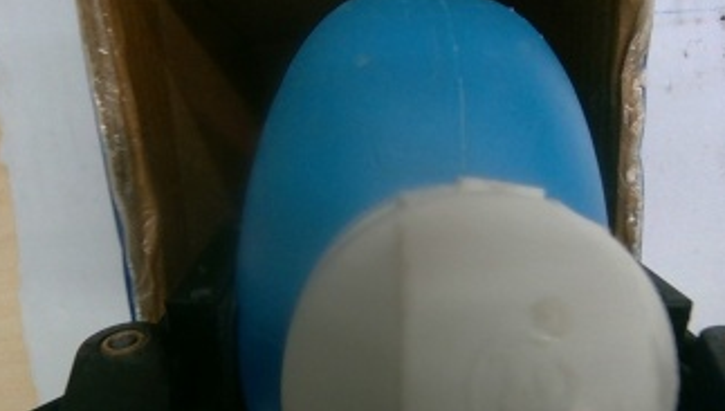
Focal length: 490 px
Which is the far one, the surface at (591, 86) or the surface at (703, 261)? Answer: the surface at (703, 261)
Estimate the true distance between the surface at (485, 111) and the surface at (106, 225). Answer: 248 mm
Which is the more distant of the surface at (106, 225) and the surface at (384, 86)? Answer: the surface at (106, 225)
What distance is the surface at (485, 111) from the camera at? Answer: 73 mm
